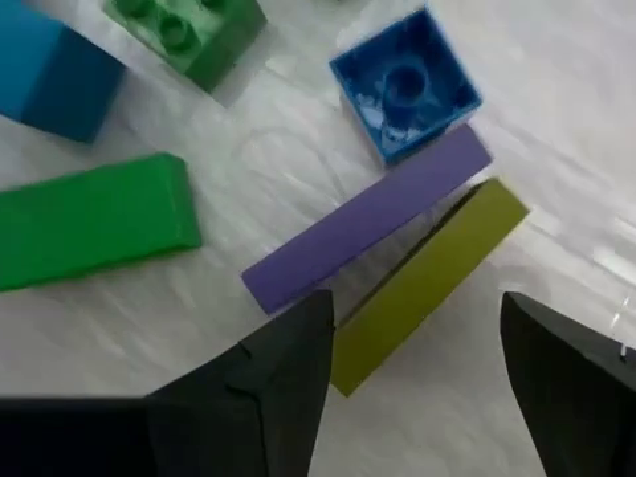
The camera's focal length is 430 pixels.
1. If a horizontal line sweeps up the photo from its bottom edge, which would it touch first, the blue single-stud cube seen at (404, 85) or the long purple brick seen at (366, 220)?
the long purple brick
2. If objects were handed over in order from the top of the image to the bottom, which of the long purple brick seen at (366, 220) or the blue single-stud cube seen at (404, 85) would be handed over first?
the blue single-stud cube
